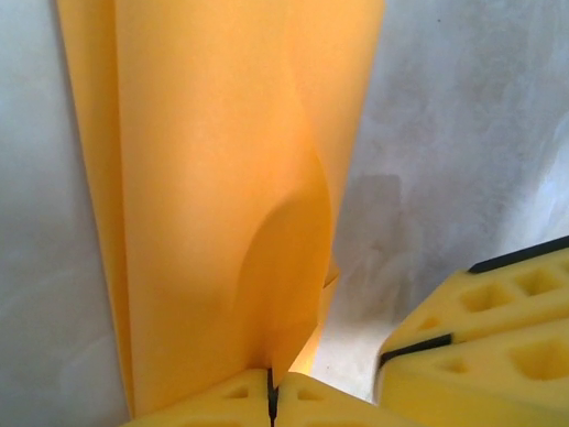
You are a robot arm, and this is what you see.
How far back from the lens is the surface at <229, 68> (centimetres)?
Roughly 7.3 centimetres.
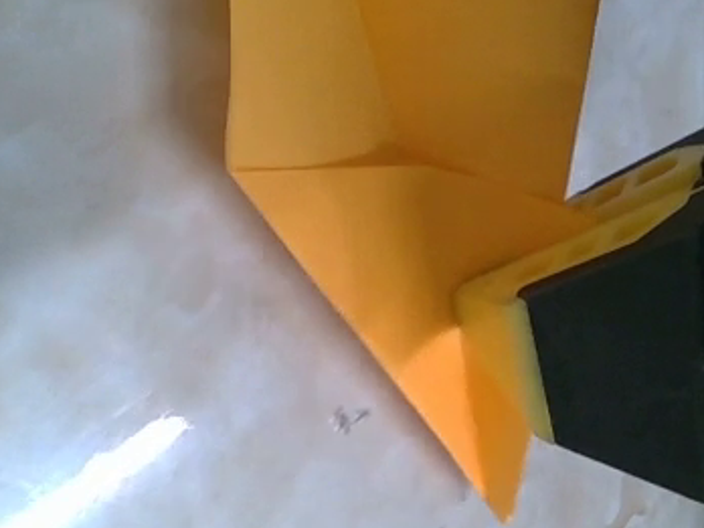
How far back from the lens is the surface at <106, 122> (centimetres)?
Roughly 13.9 centimetres.
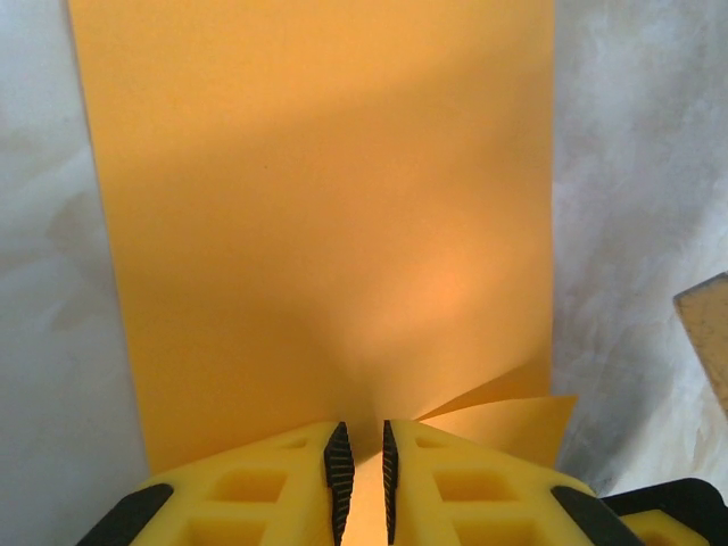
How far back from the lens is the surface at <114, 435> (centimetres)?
Roughly 7.1 centimetres.
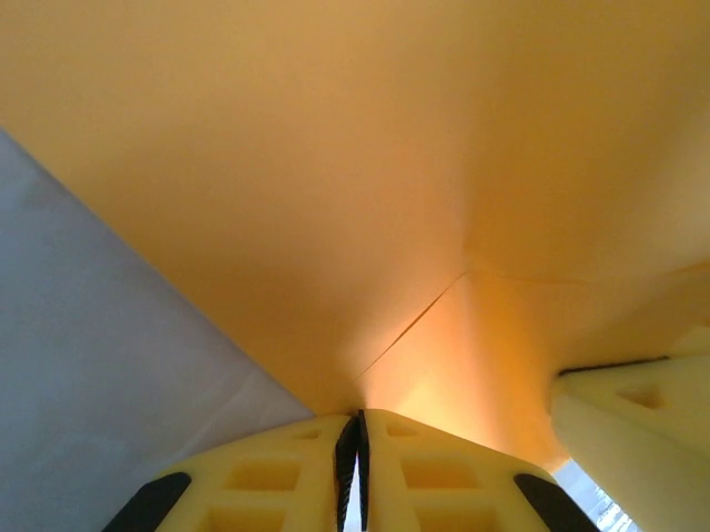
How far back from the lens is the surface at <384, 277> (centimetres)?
Roughly 8.1 centimetres.
